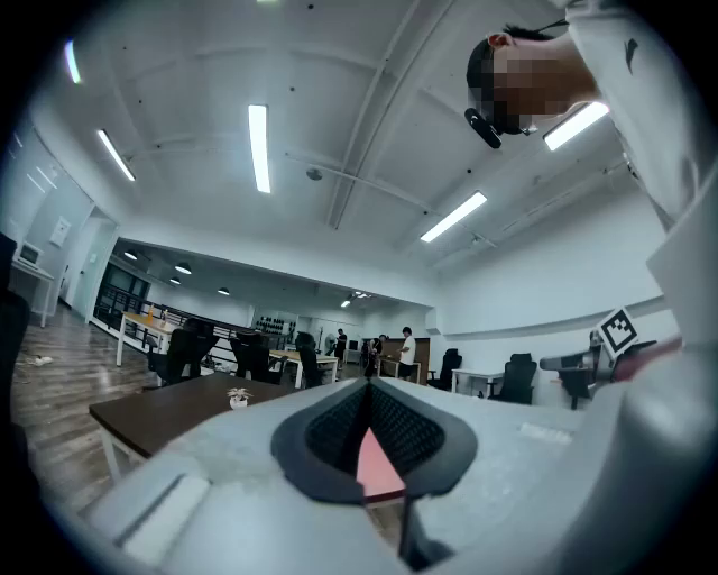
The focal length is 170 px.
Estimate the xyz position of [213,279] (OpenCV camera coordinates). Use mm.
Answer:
(-4178, -327, 3851)

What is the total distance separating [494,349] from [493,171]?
9.166 ft

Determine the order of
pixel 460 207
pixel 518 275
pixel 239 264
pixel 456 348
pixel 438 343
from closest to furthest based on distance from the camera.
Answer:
pixel 460 207 → pixel 518 275 → pixel 239 264 → pixel 456 348 → pixel 438 343

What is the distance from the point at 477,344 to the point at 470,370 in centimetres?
50.9

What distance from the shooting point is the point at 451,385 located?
2.890 meters

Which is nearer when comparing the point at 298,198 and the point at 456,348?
the point at 298,198

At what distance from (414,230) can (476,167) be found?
5.142 feet

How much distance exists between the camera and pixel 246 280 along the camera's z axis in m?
4.156

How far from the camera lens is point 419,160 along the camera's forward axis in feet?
6.059

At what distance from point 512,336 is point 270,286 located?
5.529 m

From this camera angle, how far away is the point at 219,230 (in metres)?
2.486

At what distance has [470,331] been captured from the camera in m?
2.896

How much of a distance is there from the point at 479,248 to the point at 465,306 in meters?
1.175

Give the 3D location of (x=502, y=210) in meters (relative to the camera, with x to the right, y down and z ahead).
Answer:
(2.182, -1.251, 2.036)

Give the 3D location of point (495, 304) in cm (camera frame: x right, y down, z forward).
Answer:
(233.4, 25.0, 250.2)

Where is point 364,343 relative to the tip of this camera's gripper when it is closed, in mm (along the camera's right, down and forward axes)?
(52, 1497, 4737)

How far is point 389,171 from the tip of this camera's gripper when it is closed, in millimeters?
2677

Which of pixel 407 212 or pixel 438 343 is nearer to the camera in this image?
pixel 407 212

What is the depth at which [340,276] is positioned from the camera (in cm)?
314.1

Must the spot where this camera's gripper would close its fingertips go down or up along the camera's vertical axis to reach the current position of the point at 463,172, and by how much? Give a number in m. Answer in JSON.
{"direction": "up", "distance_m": 1.688}

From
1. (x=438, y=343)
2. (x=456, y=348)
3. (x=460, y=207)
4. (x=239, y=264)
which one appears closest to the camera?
(x=460, y=207)

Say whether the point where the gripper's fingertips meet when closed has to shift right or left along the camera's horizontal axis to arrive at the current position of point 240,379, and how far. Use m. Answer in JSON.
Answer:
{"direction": "left", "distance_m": 0.722}

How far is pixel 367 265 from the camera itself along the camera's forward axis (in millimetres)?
3409

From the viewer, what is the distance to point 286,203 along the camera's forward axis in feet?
9.595

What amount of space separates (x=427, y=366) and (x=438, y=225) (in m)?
3.406

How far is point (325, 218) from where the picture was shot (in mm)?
3257
